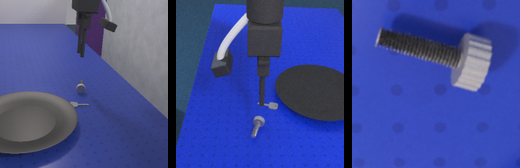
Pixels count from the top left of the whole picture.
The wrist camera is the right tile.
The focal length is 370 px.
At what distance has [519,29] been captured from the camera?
0.21 meters

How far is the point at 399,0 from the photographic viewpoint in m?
0.20

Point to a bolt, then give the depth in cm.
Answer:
(461,59), 19.1 cm

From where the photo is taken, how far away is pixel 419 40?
19.0 centimetres

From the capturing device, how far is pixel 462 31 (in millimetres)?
205
